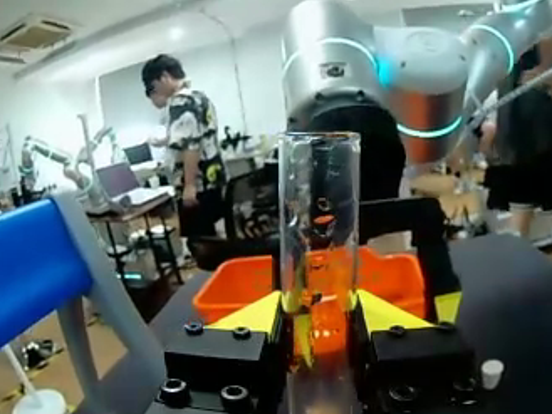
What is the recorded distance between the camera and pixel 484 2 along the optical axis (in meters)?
4.112

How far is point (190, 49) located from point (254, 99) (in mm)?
1325

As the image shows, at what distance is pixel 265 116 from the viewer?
5000 millimetres

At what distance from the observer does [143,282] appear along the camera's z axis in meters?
2.415

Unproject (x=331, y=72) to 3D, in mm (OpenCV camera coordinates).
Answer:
(47, -116, 291)

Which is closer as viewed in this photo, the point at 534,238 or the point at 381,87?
the point at 381,87

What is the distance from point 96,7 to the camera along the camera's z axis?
2899 mm

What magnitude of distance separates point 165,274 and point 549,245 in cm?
271.6

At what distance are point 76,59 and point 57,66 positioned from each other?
0.343 meters

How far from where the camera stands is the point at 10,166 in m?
3.770

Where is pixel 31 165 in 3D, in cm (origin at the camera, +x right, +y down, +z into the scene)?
(-191.0, -25.0, 227.5)

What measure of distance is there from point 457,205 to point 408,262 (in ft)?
9.825

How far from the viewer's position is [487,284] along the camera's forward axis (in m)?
0.476

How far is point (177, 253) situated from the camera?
9.195 ft

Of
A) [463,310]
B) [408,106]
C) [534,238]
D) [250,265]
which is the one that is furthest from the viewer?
[534,238]

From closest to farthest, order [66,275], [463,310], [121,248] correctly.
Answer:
[66,275] → [463,310] → [121,248]

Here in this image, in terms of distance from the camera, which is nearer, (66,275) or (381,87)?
(66,275)

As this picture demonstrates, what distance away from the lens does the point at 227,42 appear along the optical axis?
15.944 feet

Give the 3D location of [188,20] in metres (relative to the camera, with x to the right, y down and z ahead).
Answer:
(-1.101, -2.178, 3.759)

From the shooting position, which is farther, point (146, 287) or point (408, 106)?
point (146, 287)

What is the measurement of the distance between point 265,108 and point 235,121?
1.611 ft

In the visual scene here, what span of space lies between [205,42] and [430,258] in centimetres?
532.4

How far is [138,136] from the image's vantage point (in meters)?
5.406
